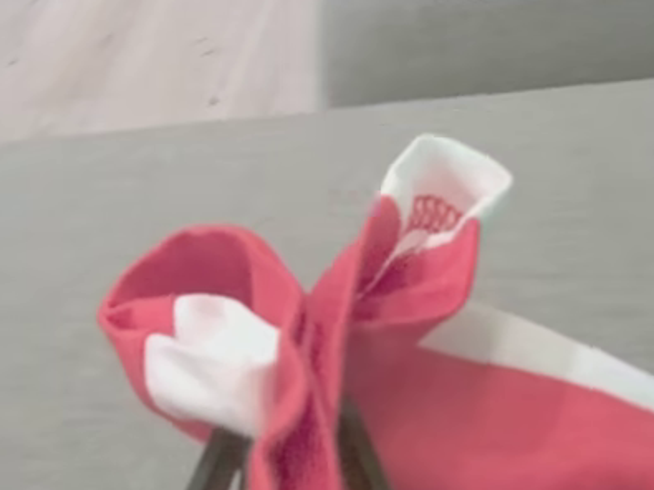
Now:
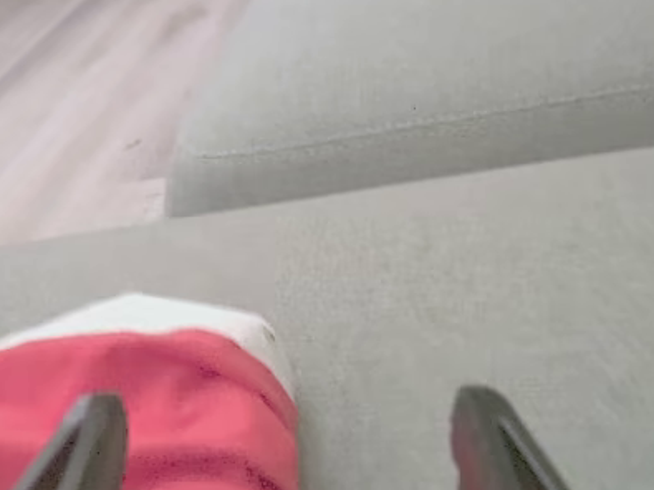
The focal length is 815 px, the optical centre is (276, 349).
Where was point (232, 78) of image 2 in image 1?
out of view
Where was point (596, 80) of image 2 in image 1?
out of view
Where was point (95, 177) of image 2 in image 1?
out of view
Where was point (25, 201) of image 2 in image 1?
out of view
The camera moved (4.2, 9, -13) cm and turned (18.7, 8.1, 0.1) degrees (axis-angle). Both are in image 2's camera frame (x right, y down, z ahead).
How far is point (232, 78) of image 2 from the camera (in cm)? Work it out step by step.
Match in image 1: out of view, so can't triangulate
Estimated depth: about 60.8 cm
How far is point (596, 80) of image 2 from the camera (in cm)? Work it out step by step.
Match in image 1: out of view, so can't triangulate
Estimated depth: about 47.4 cm
